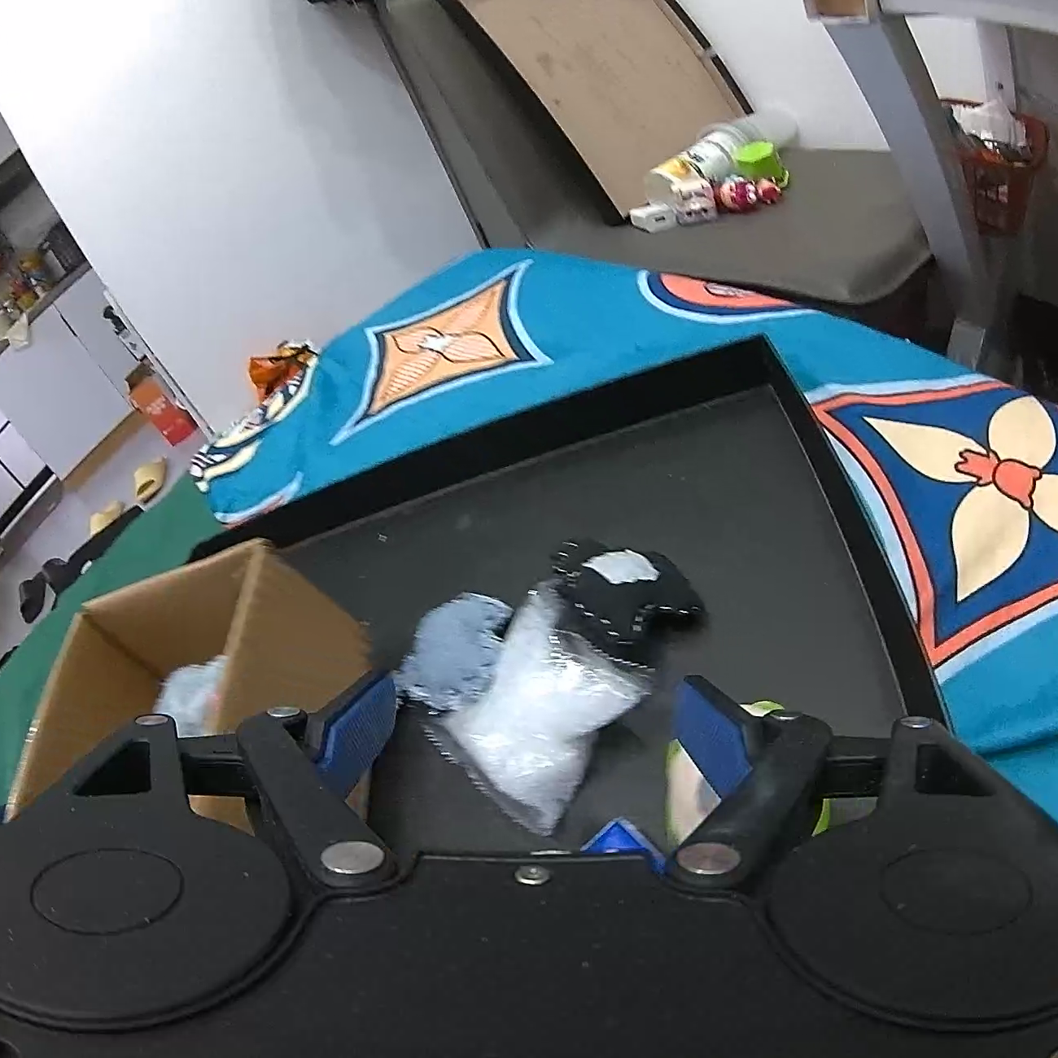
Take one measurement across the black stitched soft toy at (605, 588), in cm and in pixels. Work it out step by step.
Physical size ≈ 6.2 cm
Edges: (552, 557), (682, 633)
Size in the image = √((682 - 552)² + (633 - 557)²) = 151 px
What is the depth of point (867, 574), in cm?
20.0
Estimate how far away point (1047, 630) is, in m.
0.163
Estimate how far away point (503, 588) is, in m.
0.277
